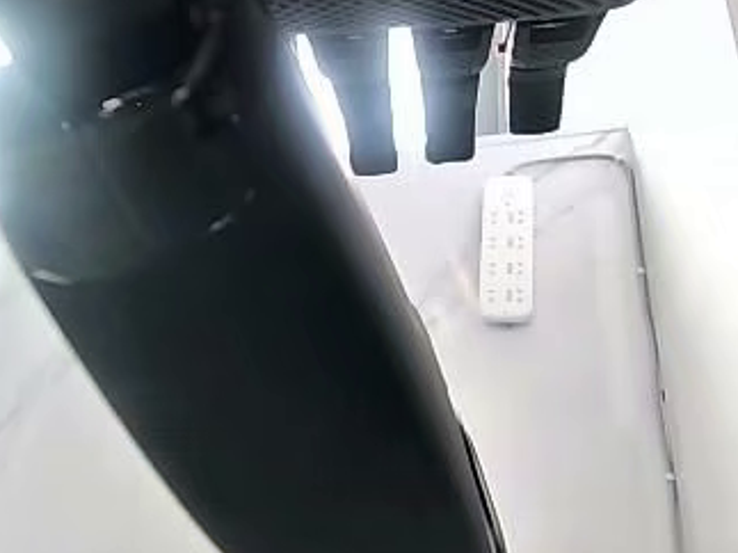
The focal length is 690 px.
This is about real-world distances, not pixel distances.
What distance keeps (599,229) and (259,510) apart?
2.647 feet

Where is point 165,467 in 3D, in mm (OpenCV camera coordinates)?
(-19, 18, 67)

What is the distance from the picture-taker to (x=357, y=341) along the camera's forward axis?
63mm

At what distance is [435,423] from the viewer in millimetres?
69

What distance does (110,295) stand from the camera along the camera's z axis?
0.193 ft

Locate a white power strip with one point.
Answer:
(506, 250)

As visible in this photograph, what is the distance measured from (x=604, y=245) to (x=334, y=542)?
0.791 meters

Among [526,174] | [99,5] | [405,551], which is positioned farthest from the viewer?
[526,174]

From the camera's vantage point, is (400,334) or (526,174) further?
(526,174)

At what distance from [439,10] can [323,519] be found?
0.205 feet

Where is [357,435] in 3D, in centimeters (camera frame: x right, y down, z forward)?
(-0.1, 1.5, 6.6)

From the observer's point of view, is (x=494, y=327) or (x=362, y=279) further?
(x=494, y=327)

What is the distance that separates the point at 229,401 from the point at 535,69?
0.103m

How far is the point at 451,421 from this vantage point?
72mm

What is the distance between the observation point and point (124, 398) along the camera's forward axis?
6.4 centimetres

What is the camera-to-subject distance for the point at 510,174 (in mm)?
899

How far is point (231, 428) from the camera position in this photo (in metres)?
0.064

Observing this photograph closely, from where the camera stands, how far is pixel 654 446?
0.700 metres
